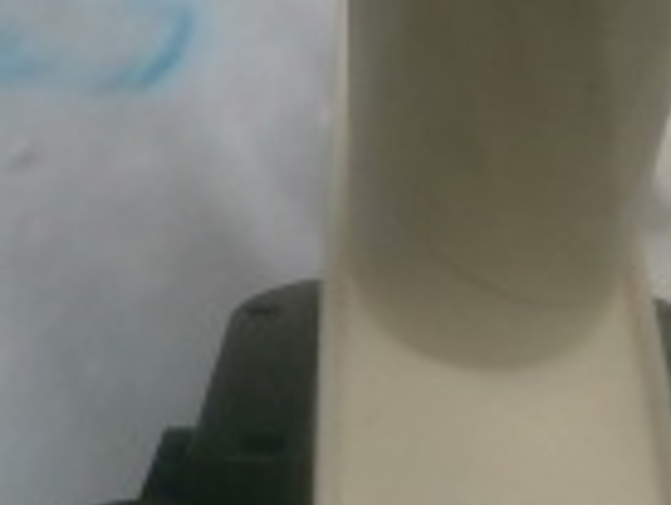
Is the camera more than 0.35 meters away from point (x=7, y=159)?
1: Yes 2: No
2
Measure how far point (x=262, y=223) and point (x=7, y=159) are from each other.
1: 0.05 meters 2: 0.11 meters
1
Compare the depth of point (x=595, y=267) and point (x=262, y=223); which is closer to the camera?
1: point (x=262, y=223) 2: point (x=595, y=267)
2
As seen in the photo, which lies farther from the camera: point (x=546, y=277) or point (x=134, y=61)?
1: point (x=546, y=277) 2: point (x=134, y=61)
2
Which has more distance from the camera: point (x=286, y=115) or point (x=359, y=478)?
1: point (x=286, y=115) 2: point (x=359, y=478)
1
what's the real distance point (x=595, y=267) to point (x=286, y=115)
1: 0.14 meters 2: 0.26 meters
1
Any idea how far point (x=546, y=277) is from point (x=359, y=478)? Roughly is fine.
0.02 meters
